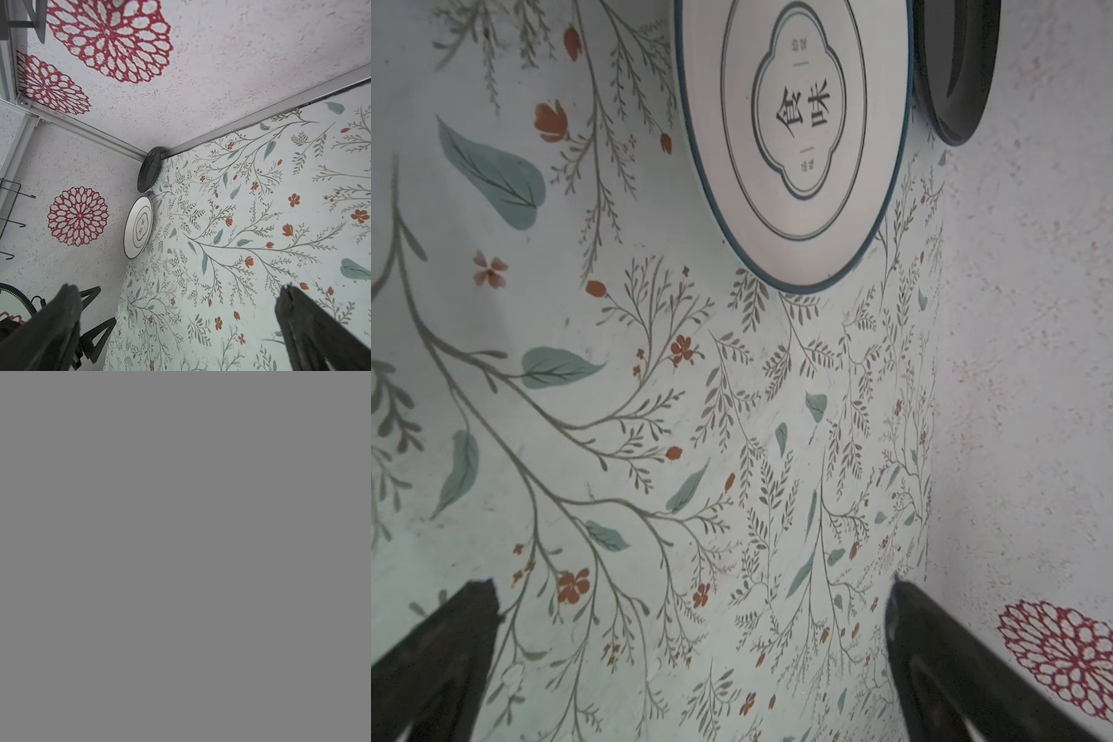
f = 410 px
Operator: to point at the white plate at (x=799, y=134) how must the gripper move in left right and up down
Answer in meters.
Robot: It needs 0.060 metres right and 0.093 metres up.
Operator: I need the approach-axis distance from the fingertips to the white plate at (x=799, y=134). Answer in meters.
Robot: Something like 0.177 metres.
